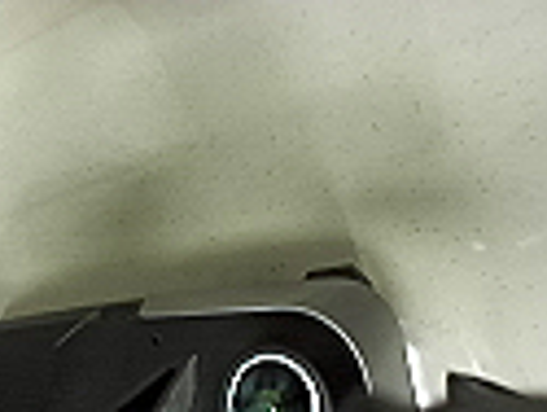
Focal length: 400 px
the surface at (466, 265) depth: 46.6cm.
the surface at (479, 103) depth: 50.1cm.
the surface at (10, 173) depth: 71.8cm.
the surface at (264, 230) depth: 54.9cm.
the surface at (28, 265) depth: 66.4cm.
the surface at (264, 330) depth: 23.6cm.
